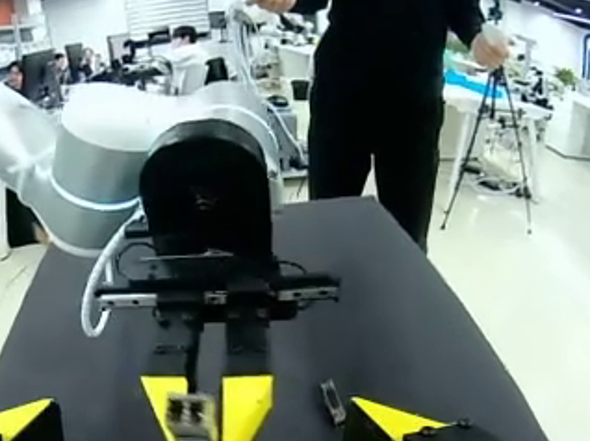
What is the distance between the camera and the module at column 195, row 427? Reply in plain English.
Answer:
That's 107 millimeters.
Guess how far the surface at column 501, row 138 is from the lens. Reply in plain English.
Answer:
Roughly 3704 millimeters from the viewpoint.
Which is farther out, the surface at column 182, row 362 or the surface at column 184, row 243? Reply in plain English.
Answer:
It's the surface at column 184, row 243.
hey which is further back, the surface at column 329, row 212 or the surface at column 264, row 280
Reply in plain English.
Answer:
Probably the surface at column 329, row 212.
How far back from the lens is the surface at column 488, row 256? Reply in plain English.
Answer:
It's roughly 2064 millimeters from the lens.
the depth at the surface at column 23, row 288? Reply in plain English.
Answer:
The depth is 1743 millimeters.
how far apart the surface at column 501, row 138 and the module at column 195, row 427
Reply in plain English.
Answer:
Looks like 4356 millimeters.
What's the straight distance from the surface at column 488, row 256 over to the surface at column 264, row 280? Reply in plain English.
Answer:
About 2188 millimeters, straight-line.
